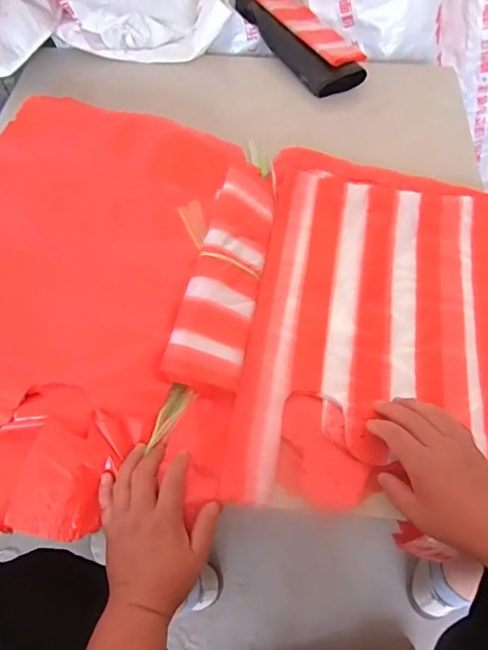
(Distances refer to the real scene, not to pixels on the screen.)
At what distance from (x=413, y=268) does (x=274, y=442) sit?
301 mm

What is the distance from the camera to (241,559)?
2.658 ft

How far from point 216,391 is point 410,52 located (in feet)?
2.55

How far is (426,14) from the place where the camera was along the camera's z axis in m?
0.83

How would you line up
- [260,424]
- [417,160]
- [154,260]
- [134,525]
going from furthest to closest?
[417,160], [154,260], [260,424], [134,525]

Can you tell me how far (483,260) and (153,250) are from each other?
0.43 meters

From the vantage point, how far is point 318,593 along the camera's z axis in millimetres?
763

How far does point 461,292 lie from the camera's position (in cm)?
58.2

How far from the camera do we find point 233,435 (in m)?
0.49

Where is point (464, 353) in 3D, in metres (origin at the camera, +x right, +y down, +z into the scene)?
(0.265, 0.035, 0.546)

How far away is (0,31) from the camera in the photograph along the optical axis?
707 millimetres

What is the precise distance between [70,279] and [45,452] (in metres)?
0.22

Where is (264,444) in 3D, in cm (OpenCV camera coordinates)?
(2.2, 12.9, 48.8)

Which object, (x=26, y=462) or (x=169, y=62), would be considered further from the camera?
(x=169, y=62)

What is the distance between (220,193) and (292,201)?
0.326 ft

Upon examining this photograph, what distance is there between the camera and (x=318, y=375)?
0.52m

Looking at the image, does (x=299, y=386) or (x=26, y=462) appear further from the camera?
(x=299, y=386)

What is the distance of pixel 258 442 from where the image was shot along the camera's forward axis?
487mm

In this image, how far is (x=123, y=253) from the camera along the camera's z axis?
1.961 ft

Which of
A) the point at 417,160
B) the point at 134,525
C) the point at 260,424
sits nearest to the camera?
the point at 134,525

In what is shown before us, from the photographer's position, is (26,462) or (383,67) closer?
(26,462)

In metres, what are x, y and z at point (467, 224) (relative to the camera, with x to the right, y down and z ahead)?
(0.307, -0.137, 0.625)
